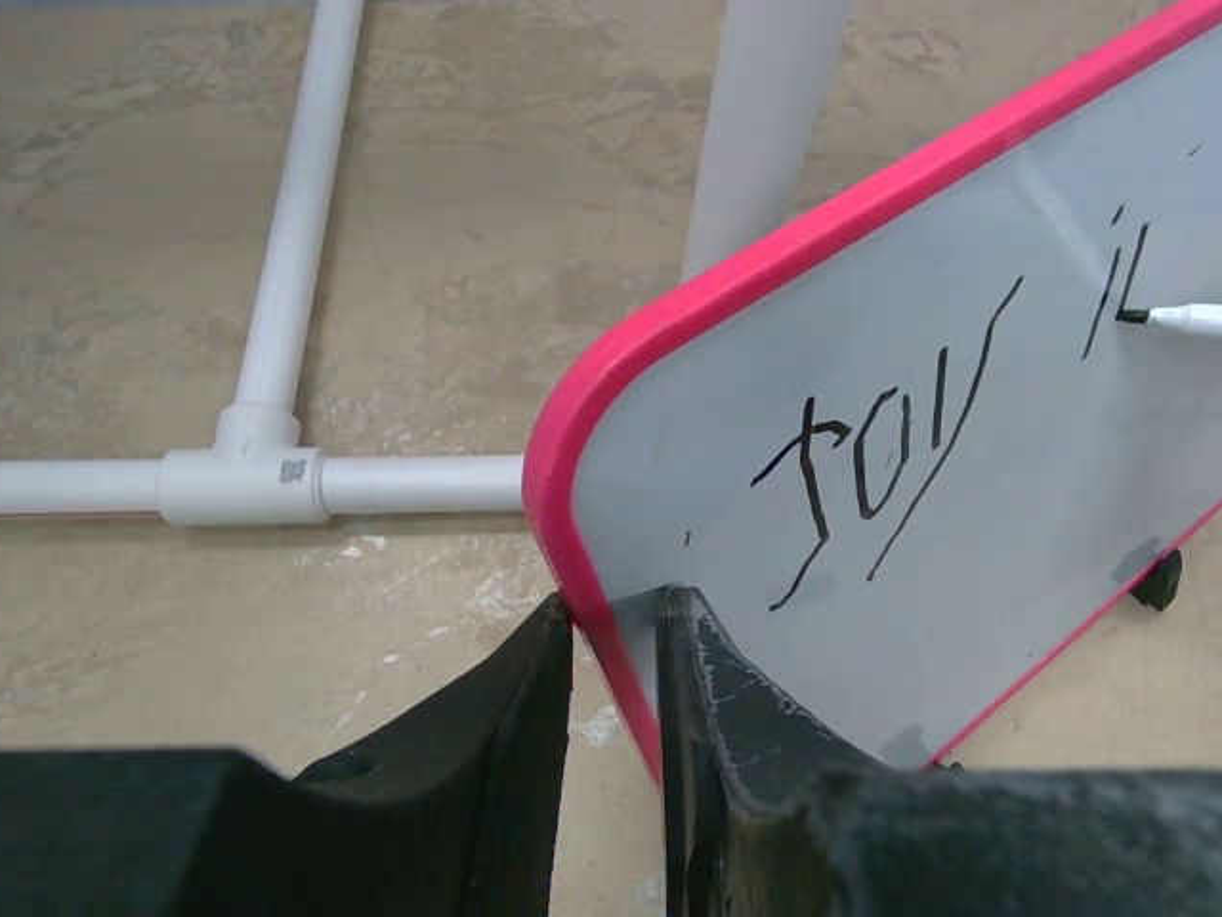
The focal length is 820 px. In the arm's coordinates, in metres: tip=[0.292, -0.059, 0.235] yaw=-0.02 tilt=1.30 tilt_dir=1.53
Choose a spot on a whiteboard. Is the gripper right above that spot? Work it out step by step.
Whiteboard: at (875, 440)
Going straight down, the gripper lands at: (627, 600)
Gap right in the picture ≈ 0.047 m
Gap up in the picture ≈ 0.030 m
Picture right, in the arm's axes = (cos(yaw), sin(yaw)) = (cos(-0.02), sin(-0.02)) = (1.000, -0.020)
Picture up, in the arm's axes = (-sin(yaw), cos(yaw)) = (0.020, 1.000)
Move = gap right · picture right + gap up · picture up = 0.047 · (1.000, -0.020) + 0.030 · (0.020, 1.000) = (0.048, 0.029) m
Goal = tip + move = (0.292, -0.059) + (0.048, 0.029) = (0.340, -0.030) m
Distance to move = √(0.048² + 0.029²) = 0.056 m
Lined up (within 0.02 m)? 0.056 ≥ 0.02, so no
